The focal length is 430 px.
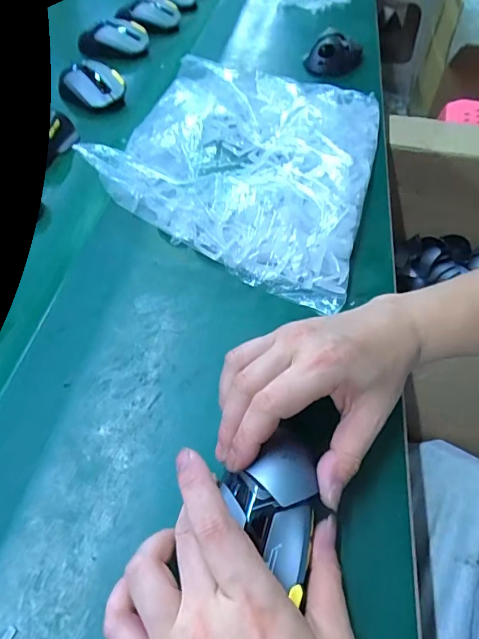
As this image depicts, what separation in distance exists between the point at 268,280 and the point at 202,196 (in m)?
0.108

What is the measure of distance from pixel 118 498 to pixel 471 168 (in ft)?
2.174

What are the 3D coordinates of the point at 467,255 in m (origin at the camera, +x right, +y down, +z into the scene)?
(0.392, -0.110, 0.746)

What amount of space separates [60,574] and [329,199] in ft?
1.251

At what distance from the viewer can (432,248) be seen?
0.748 metres

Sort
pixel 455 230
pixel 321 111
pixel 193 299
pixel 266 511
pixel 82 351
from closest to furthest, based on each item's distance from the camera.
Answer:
pixel 266 511
pixel 82 351
pixel 193 299
pixel 321 111
pixel 455 230

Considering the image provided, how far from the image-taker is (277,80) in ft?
1.969

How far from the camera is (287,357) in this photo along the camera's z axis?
10.66 inches

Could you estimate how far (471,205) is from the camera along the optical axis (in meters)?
0.701

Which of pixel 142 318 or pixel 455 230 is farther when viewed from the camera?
pixel 455 230

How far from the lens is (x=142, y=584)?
0.708 feet

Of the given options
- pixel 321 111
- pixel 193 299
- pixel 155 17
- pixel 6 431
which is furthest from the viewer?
pixel 155 17

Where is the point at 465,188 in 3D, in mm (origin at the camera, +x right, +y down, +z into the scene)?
(354, -206, 682)

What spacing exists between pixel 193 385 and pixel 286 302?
4.53 inches

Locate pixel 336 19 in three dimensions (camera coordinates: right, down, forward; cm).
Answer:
(21.6, -67.2, 97.6)

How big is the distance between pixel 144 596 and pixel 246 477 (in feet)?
0.263

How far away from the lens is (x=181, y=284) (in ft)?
1.308

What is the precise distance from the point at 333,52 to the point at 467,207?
1.067ft

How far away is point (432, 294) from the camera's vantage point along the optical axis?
324mm

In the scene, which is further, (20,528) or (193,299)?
(193,299)

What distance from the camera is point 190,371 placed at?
0.344 meters

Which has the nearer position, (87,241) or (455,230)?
(87,241)

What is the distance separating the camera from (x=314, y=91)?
56.4 cm
